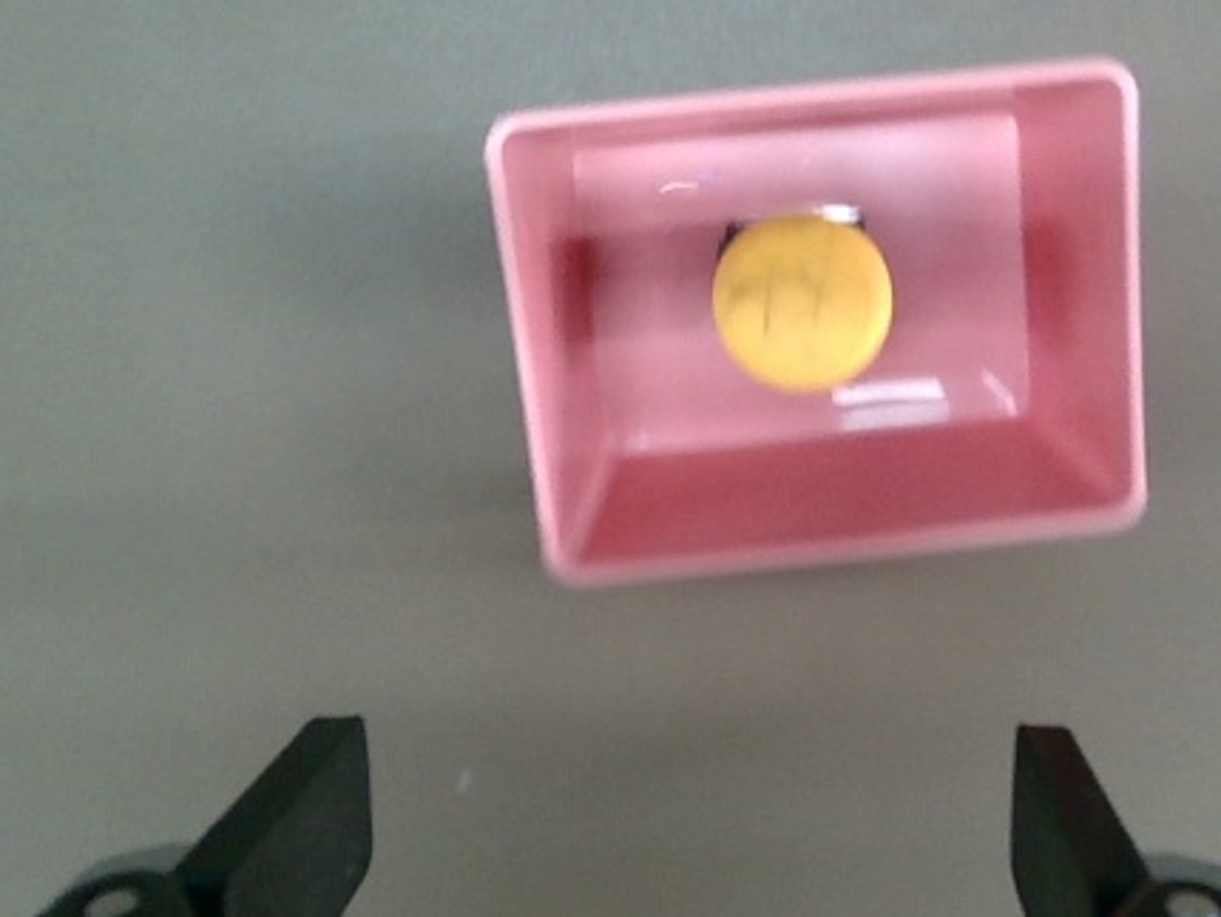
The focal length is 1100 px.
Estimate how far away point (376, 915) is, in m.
0.350
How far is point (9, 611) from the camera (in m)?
0.324
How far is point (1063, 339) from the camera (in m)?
0.300
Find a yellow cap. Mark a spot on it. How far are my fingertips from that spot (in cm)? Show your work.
Where the fingertips would meet: pixel (701, 753), depth ≈ 16.4 cm
Yellow cap: pixel (796, 302), depth ≈ 23.5 cm
Forward = object depth − fingertip depth = 23.5 − 16.4 = 7.1 cm
Right of the fingertips ≈ 1.6 cm
Down from the fingertips ≈ -7.1 cm
Distance = √(forward² + right² + down²) = √(7.1² + 1.6² + (-7.1)²) = 10.2 cm
